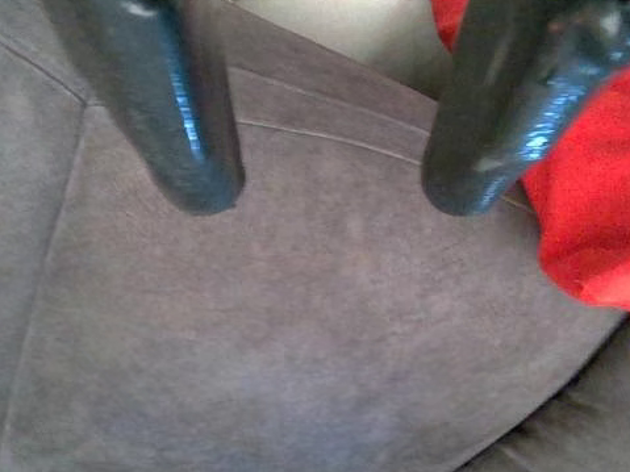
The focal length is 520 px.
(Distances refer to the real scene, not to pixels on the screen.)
I'd like to know the distance between the spot at 137,427 and the spot at 180,433. Answer: 0.037 m
dist the spot at 620,406 to the sofa seat seen at 275,364? Answer: 0.309 m
I need to know which is nearer the camera, the spot at 137,427 or the spot at 288,325. Answer: the spot at 288,325
Camera-to-spot at 454,371 range? Answer: 0.444 m
Depth estimate for the sofa seat seen at 275,364, please. Answer: 0.409 m
What depth does the camera see the spot at 620,406 at? Answer: 0.450 m
How far back from the lens is the spot at 41,54? Answer: 0.302 m
